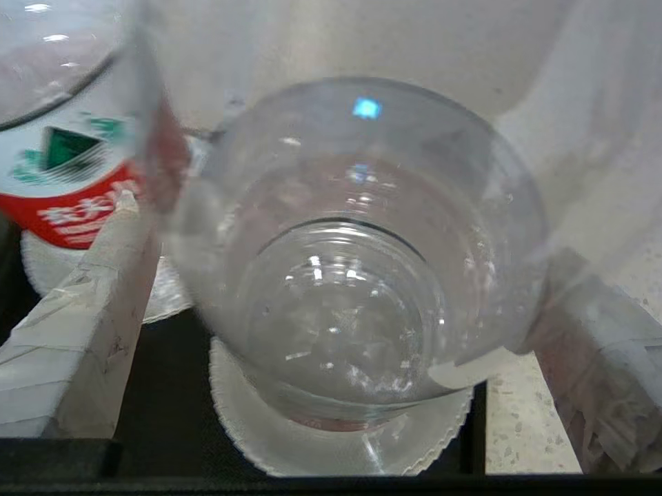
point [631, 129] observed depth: 272 mm
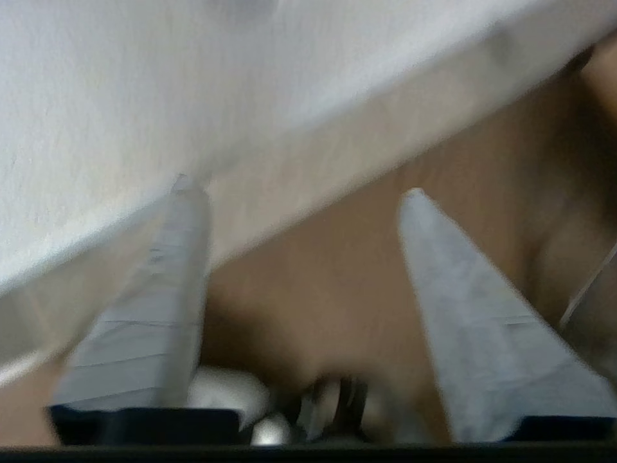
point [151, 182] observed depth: 308 mm
